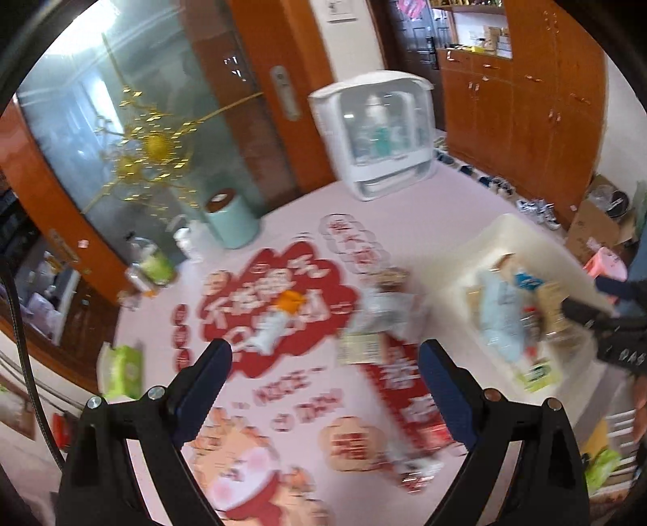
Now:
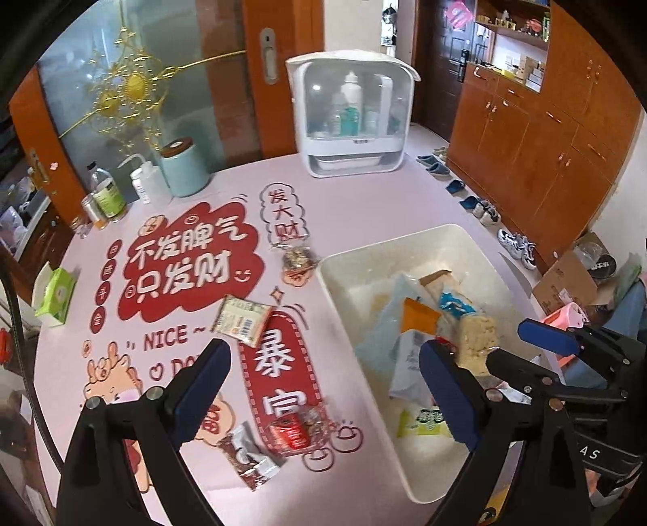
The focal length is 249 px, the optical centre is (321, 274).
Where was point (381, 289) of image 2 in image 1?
[465, 284]
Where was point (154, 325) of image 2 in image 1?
[261, 379]
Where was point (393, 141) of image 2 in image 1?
[425, 151]
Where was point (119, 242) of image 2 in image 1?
[183, 306]
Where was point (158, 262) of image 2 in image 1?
[240, 317]
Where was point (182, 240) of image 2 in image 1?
[259, 290]
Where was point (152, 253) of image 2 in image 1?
[228, 310]
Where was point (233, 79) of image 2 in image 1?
[257, 123]
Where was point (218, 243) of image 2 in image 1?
[302, 284]
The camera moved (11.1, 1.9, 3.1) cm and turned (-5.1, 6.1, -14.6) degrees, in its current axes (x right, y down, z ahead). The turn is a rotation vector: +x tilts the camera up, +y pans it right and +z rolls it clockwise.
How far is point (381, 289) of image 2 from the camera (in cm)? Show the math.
In image 1: (465, 284)
Lens distortion: too large to triangulate
Depth by eye ≈ 37.9 cm
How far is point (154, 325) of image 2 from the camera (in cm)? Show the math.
In image 1: (261, 379)
Lens distortion: too large to triangulate
Depth by eye ≈ 34.9 cm
